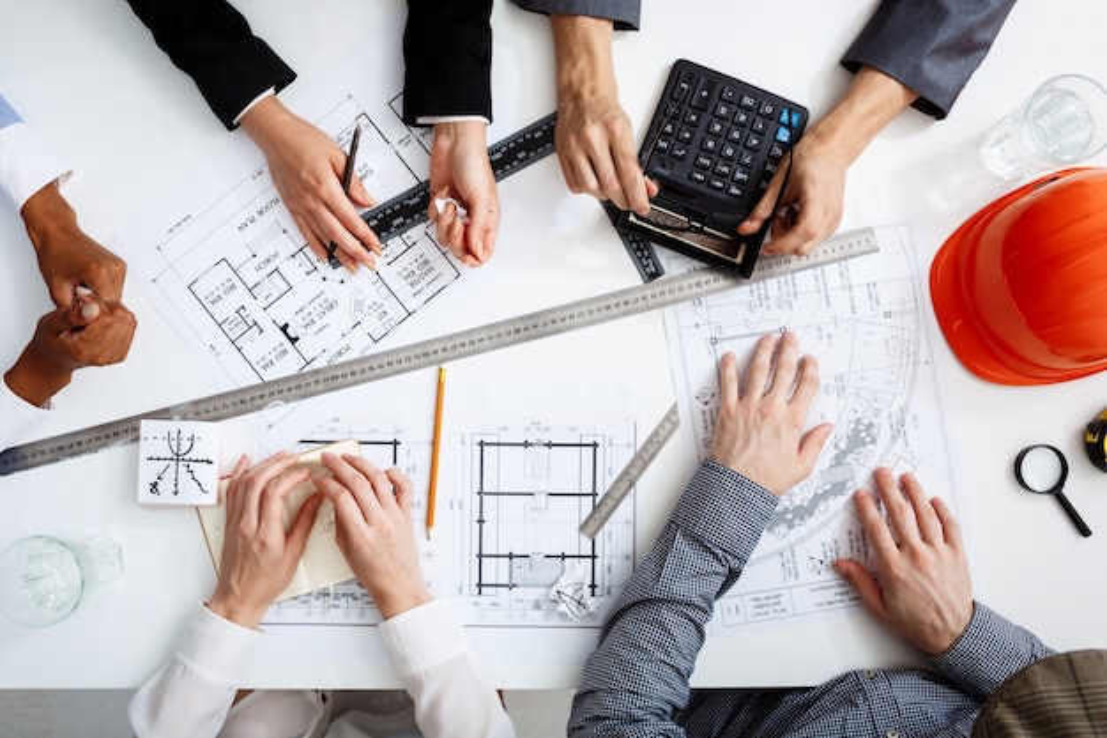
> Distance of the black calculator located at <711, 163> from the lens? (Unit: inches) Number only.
47.8
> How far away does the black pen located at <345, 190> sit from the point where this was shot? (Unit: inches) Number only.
47.6
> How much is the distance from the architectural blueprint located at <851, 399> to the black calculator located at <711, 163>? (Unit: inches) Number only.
11.5
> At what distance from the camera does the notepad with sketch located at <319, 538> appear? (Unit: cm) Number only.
120.0
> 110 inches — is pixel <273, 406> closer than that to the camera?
yes
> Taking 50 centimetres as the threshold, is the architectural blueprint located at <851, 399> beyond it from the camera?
yes
